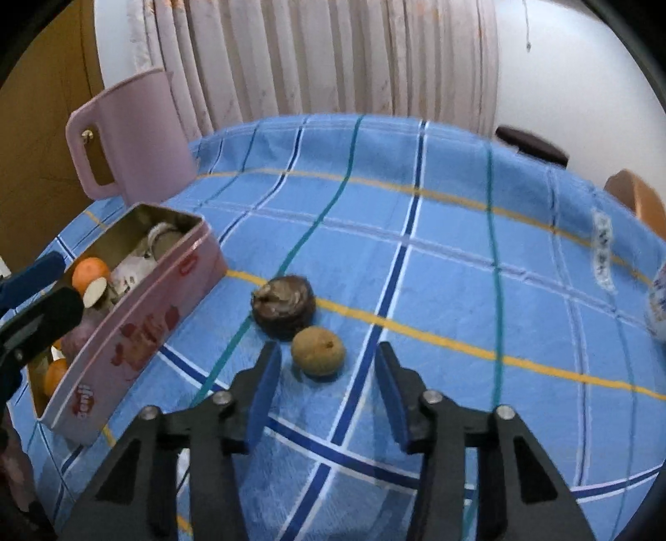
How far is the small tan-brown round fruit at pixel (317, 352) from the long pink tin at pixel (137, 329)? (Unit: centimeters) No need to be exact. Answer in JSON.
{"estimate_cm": 12}
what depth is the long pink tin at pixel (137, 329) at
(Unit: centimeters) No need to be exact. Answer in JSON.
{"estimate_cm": 13}
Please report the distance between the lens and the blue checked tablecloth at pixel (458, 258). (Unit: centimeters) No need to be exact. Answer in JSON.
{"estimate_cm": 17}
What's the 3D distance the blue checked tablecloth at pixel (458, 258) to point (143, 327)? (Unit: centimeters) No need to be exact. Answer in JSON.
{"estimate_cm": 23}
